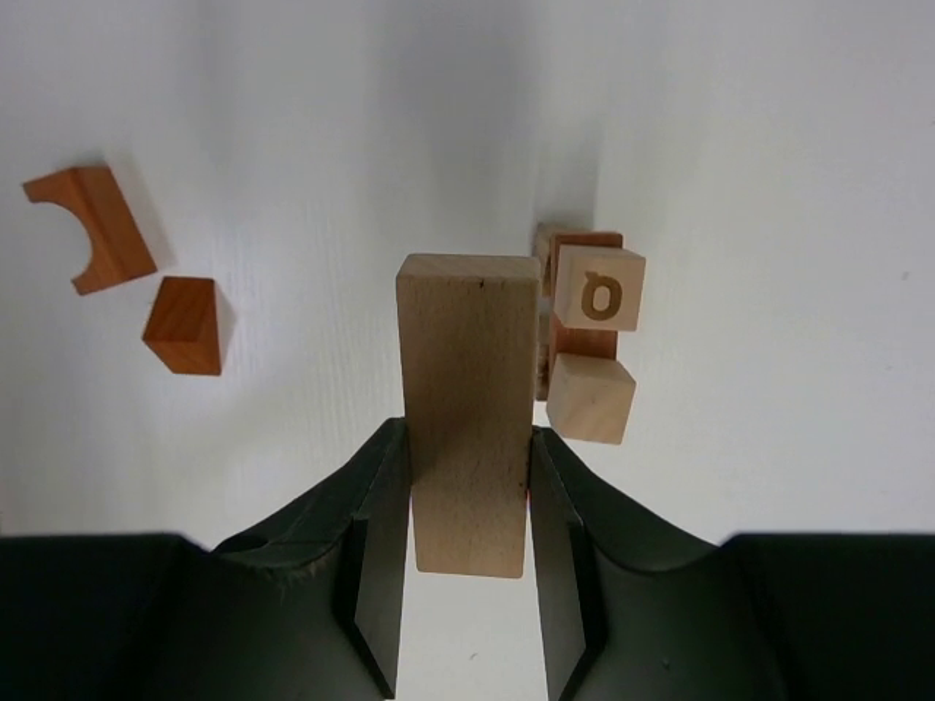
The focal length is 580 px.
Depth to the pale tan wooden bar, please. (in inches) Roughly is fine.
Answer: 5 inches.
Find which of the wood block tower and the reddish-brown wooden wedge block seen at (184,326) lies farther from the camera.
Answer: The reddish-brown wooden wedge block.
Tell me how long the reddish-brown wooden wedge block seen at (184,326) is, end to end. (in inches) Roughly is fine.
Answer: 2 inches.
Estimate depth: the reddish-brown wooden arch block seen at (88,225). (in inches) Roughly is fine.
Answer: 11 inches.
